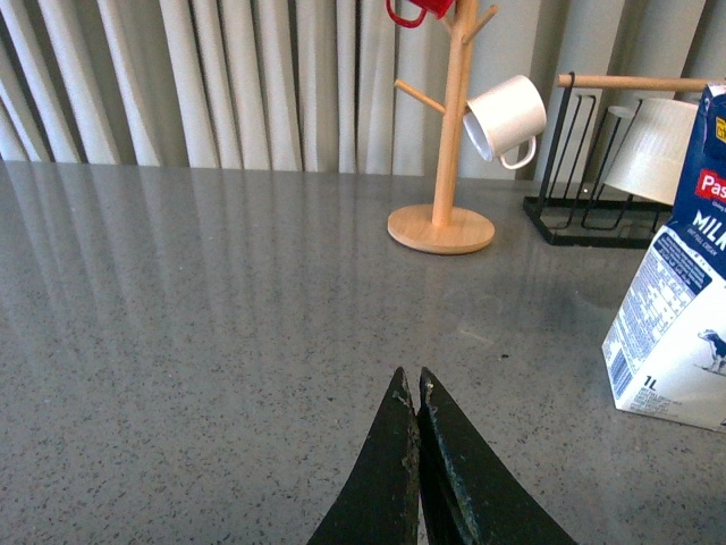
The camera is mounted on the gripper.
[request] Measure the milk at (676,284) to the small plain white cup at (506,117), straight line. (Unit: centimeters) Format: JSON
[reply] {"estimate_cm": 25.8}
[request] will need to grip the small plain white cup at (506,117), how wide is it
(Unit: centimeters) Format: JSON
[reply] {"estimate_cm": 8.7}
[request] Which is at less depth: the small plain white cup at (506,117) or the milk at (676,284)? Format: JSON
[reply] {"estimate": "milk"}
